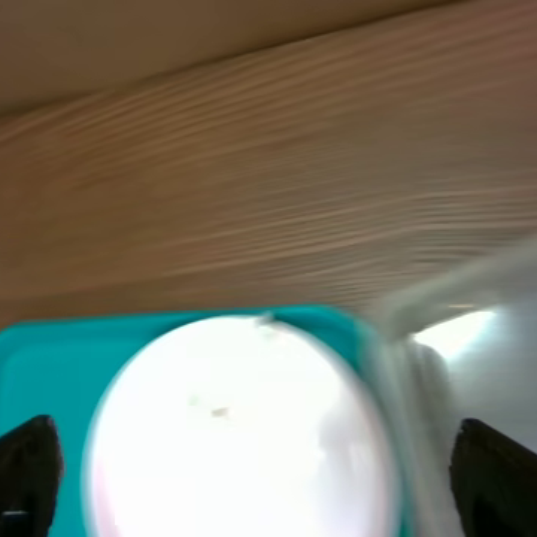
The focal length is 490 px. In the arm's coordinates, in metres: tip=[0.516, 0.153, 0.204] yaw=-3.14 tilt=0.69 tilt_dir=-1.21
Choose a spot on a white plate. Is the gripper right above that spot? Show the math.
White plate: pixel (236, 446)
Where the gripper would land: (347, 396)
Offset right in the picture ~ -0.069 m
Offset up in the picture ~ -0.033 m
Picture right, in the arm's axes = (cos(yaw), sin(yaw)) = (cos(-3.14), sin(-3.14)) = (-1.000, -0.002)
Picture up, in the arm's axes = (-sin(yaw), cos(yaw)) = (0.002, -1.000)
Move = offset right * picture right + offset up * picture up = -0.069 * (-1.000, -0.002) + (-0.033) * (0.002, -1.000) = (0.069, 0.033) m
Target = tip + move = (0.516, 0.153) + (0.069, 0.033) = (0.585, 0.186) m
Length of the move = sqrt(0.069**2 + 0.033**2) = 0.076 m
Lined up (within 0.02 m)? 0.076 >= 0.02, so no
